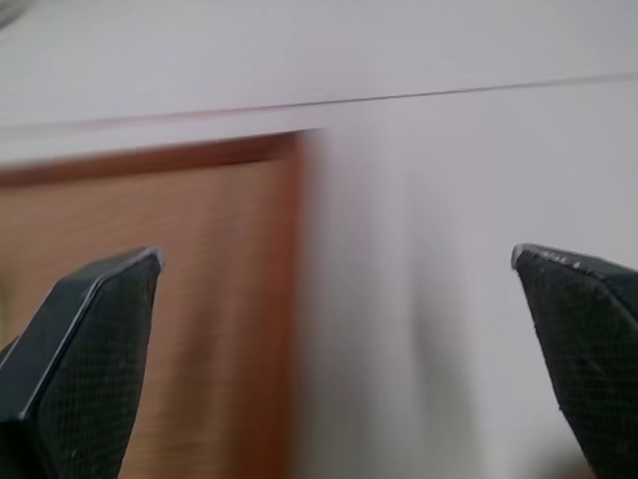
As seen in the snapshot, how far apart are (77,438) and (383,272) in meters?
0.159

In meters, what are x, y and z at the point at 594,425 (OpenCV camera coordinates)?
(0.042, 0.028, 0.079)

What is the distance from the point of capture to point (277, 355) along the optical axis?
190mm

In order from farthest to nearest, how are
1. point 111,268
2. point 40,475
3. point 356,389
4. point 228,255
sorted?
point 228,255, point 356,389, point 111,268, point 40,475

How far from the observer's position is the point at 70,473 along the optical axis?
0.061 m

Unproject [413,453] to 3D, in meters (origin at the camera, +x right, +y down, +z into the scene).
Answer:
(0.031, 0.070, 0.168)

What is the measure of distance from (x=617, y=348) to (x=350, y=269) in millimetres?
143

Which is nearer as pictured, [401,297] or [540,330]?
[540,330]

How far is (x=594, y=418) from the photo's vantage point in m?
0.079

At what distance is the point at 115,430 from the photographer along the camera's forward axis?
0.246 feet

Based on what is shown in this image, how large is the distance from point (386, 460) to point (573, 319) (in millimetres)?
105

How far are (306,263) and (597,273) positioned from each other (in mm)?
144

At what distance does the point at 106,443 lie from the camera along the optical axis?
7.1cm

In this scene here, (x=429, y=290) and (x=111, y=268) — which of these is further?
(x=429, y=290)

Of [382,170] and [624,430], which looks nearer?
[624,430]

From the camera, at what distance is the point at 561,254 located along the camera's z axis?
9.1cm

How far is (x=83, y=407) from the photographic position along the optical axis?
0.065m

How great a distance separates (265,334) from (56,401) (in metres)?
0.138

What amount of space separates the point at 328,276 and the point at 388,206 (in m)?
0.046

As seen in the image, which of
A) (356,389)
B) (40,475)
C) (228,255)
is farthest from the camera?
(228,255)

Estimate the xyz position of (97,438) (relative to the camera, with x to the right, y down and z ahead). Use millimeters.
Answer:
(-30, 27, 68)

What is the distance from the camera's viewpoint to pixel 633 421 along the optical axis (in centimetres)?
7.0

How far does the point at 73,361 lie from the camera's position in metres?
0.062
